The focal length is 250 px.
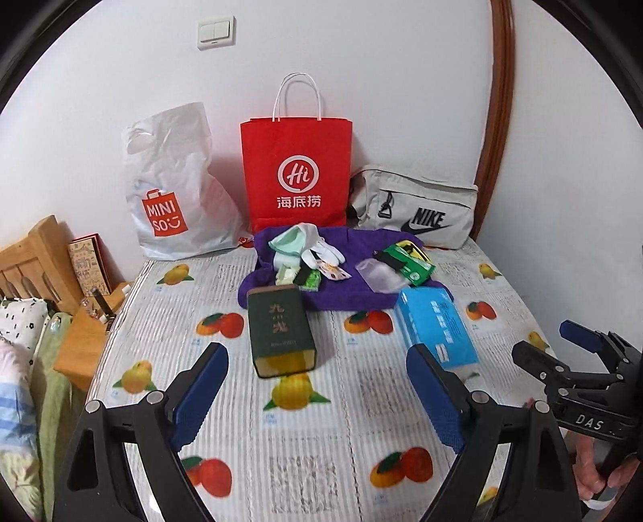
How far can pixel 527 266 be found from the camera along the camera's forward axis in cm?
53.7

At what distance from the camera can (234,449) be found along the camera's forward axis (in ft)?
0.774

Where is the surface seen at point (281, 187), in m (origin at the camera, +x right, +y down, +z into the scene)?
(-0.077, -0.195, 0.502)

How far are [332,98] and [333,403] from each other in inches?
24.74

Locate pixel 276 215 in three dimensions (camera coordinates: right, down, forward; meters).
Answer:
(-0.093, -0.144, 0.547)

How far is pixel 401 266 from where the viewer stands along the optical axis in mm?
451

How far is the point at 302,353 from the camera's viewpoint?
0.294 meters

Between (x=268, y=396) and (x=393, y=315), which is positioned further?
(x=393, y=315)

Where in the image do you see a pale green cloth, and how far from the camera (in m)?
(287, 243), 0.474 m

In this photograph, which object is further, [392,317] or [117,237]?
[117,237]

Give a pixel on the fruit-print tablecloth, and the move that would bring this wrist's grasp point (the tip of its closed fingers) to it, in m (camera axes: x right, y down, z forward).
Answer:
(321,441), offset (0.005, 0.164, 0.123)

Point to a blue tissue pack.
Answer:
(435, 327)

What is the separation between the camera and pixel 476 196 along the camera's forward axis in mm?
555

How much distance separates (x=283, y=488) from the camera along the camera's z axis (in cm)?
20.6

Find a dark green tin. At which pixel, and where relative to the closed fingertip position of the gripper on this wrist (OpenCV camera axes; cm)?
[279,333], offset (-4.8, 3.4, 17.4)

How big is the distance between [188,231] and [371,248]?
15.22 inches

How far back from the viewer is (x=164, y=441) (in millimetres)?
49

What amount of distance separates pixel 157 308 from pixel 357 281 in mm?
390

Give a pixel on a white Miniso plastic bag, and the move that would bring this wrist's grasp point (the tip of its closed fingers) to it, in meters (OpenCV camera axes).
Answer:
[173, 192], offset (-0.262, -0.191, 0.244)

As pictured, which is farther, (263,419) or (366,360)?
(366,360)

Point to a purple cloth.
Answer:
(342, 289)

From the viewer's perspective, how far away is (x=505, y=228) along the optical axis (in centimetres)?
61.8

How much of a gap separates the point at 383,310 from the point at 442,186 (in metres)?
0.365
